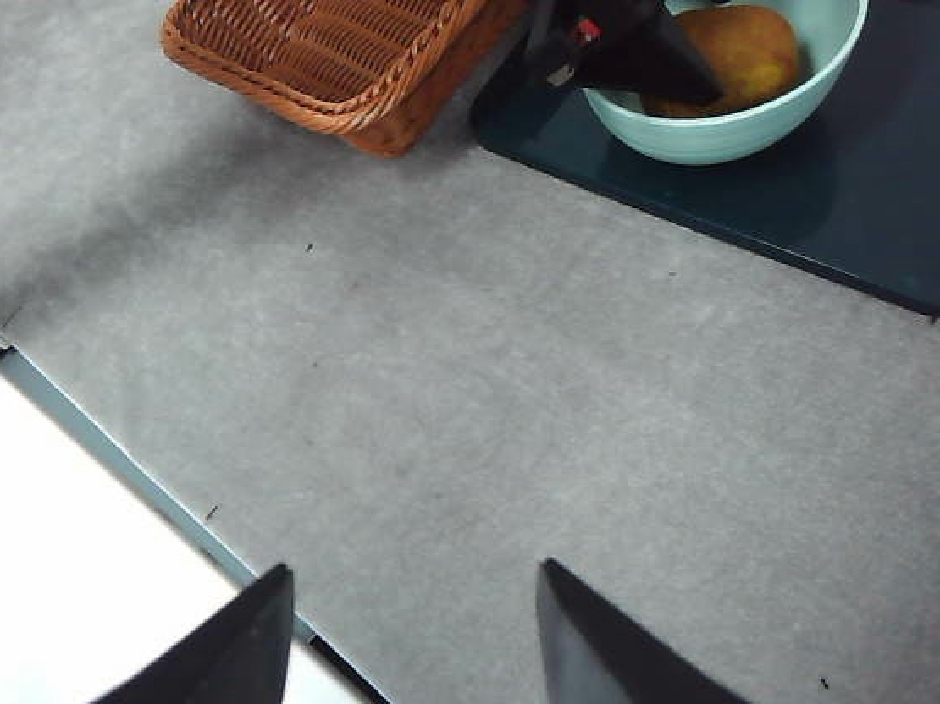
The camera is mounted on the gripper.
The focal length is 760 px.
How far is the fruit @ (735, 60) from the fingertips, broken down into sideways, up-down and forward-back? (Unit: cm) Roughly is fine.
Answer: 14 right, then 9 up, then 26 forward
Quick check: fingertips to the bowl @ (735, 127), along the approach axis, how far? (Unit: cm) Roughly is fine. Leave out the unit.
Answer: 22
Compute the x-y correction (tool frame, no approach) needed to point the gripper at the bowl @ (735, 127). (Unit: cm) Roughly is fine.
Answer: 13 right, then 6 up
